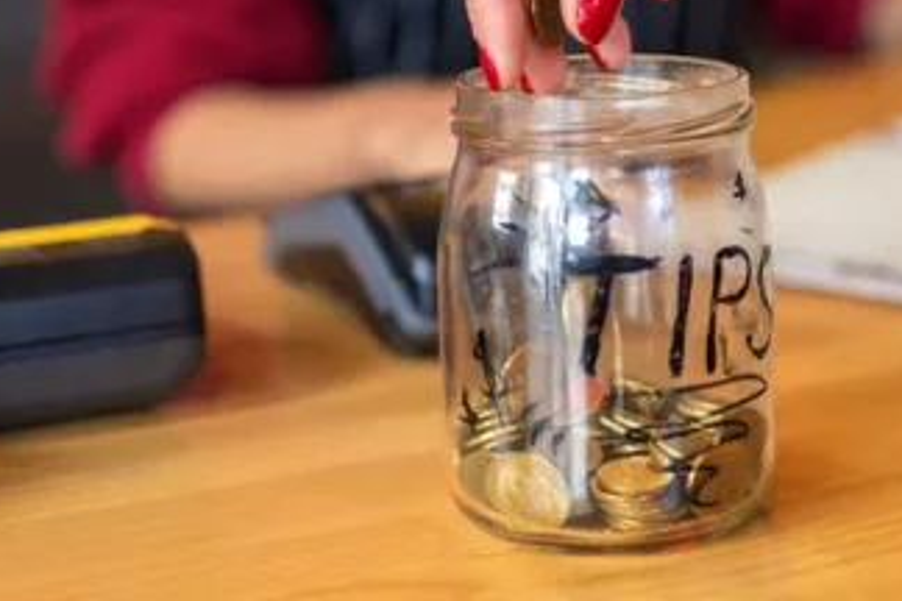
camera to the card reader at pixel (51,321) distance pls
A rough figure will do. Around 3 ft.
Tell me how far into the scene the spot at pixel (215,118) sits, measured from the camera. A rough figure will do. Around 4 ft.
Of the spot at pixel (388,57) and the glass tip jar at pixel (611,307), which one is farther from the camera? The spot at pixel (388,57).
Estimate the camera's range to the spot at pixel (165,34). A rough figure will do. Around 4 ft.
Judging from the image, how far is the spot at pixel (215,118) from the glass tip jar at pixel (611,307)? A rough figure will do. Around 2 ft.
